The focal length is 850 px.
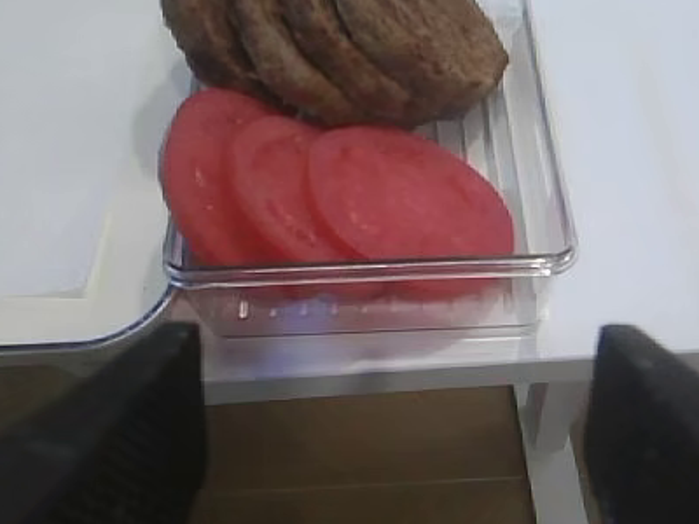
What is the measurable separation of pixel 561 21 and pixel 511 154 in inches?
3.67

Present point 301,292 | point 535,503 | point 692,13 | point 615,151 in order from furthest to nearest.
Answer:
point 535,503, point 692,13, point 615,151, point 301,292

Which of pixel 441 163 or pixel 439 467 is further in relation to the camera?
pixel 439 467

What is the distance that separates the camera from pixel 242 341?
314 mm

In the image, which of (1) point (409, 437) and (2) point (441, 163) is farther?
(1) point (409, 437)

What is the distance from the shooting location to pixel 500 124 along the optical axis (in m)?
0.36

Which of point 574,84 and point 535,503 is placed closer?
point 574,84

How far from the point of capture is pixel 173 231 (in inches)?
11.51

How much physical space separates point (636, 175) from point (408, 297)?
12.3 cm

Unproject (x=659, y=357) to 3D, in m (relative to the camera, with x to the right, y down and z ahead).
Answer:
(0.039, 0.012, 0.105)

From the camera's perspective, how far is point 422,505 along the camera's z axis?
3.784ft

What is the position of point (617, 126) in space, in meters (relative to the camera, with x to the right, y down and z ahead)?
(0.117, -0.059, 0.363)

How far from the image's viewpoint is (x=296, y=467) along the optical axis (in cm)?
119.9

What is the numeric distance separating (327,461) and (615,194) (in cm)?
91.8

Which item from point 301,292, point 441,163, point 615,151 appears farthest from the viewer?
point 615,151

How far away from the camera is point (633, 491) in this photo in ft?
0.34

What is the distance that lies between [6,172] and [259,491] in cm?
88.8

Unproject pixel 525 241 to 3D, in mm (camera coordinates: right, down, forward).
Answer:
(68, -8, 328)

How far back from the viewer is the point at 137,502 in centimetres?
9.9

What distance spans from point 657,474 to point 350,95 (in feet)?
0.82

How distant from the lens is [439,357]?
306 mm

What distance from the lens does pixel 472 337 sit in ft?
1.02

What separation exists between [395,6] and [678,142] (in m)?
0.13
